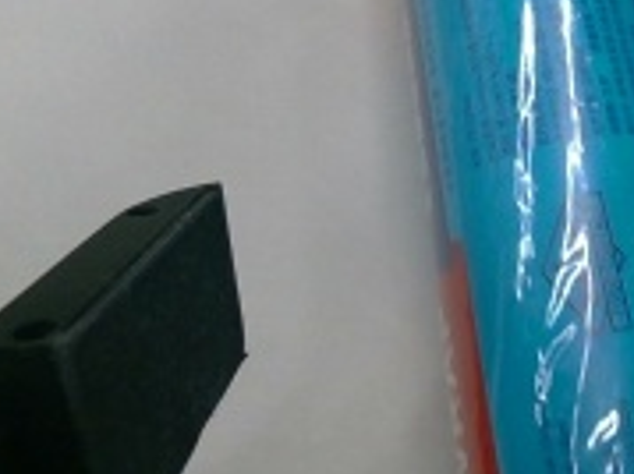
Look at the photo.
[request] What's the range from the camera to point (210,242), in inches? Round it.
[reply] 4 in
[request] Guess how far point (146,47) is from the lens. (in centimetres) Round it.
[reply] 22 cm
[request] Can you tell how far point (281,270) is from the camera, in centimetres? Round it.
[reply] 19 cm
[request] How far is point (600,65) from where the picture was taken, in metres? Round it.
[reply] 0.14 m
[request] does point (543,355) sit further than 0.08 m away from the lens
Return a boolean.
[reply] true
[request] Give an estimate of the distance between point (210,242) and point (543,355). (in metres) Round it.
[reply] 0.06 m
